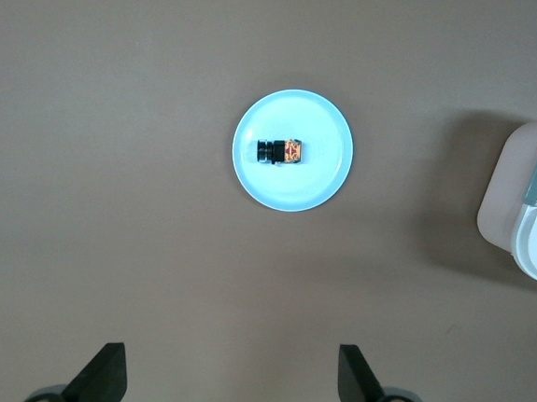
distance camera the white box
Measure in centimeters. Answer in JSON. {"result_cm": 43.4}
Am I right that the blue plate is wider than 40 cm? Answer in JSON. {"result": false}
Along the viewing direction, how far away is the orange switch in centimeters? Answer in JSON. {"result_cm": 55.3}
